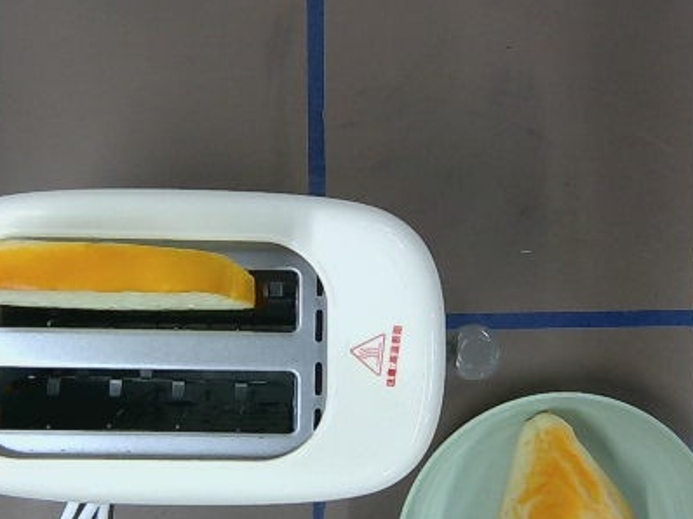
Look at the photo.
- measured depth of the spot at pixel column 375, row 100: 490 millimeters
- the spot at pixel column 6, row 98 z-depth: 476 millimeters
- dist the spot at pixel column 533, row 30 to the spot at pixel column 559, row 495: 273 millimeters
